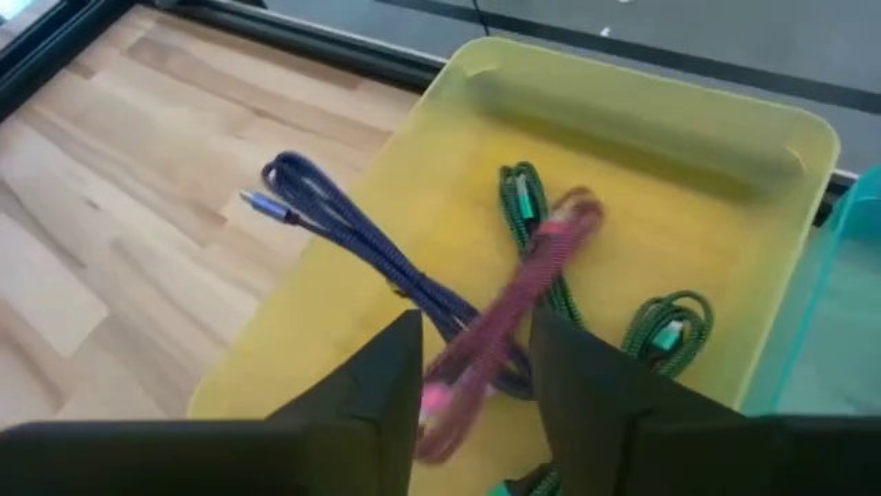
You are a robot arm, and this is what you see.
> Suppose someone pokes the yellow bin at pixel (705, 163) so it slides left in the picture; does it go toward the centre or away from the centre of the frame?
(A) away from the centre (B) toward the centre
B
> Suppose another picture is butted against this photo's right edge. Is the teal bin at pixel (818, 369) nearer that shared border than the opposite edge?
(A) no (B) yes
B
